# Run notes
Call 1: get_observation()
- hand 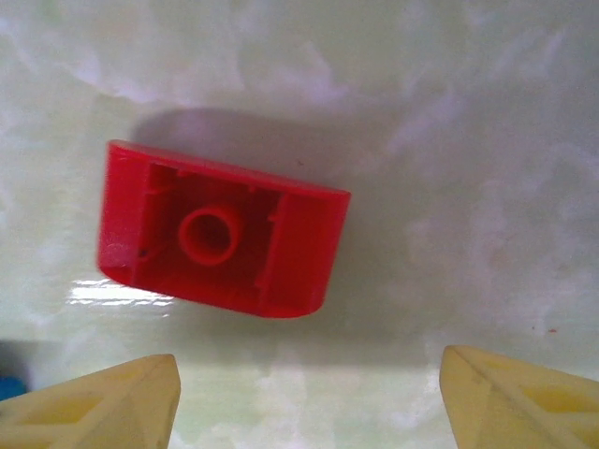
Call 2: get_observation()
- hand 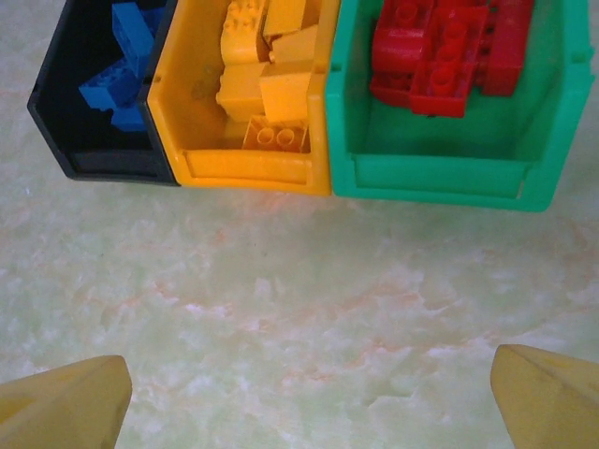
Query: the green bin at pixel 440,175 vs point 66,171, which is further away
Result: point 66,171
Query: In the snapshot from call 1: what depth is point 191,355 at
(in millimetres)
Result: about 114 millimeters
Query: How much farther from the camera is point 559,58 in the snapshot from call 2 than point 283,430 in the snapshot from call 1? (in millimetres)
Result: 51 millimeters
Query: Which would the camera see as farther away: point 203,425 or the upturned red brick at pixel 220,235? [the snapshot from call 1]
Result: point 203,425
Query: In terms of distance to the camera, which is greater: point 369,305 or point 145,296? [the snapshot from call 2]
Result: point 145,296
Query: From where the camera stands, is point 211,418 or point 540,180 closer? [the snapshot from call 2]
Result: point 540,180
